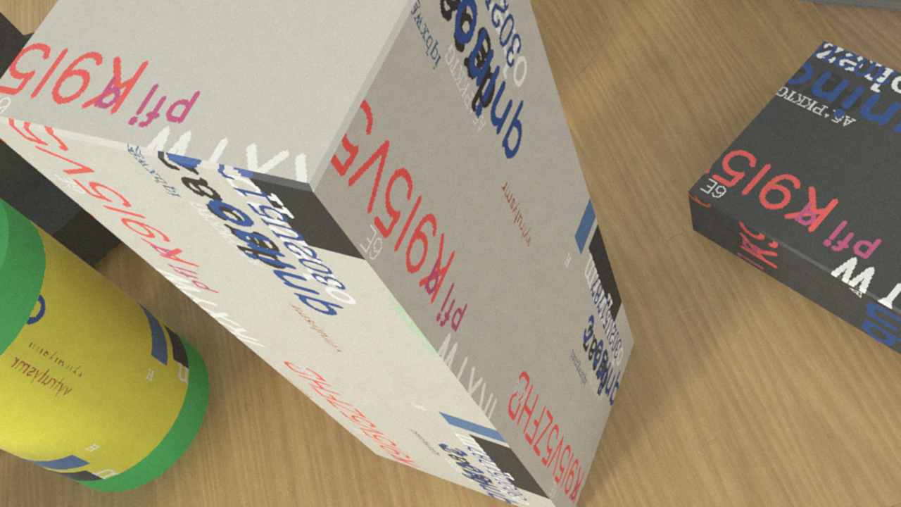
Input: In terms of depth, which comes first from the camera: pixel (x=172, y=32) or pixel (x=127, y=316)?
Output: pixel (x=172, y=32)
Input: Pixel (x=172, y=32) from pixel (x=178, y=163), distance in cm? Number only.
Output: 2.8
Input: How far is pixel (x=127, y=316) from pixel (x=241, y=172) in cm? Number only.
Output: 19.8
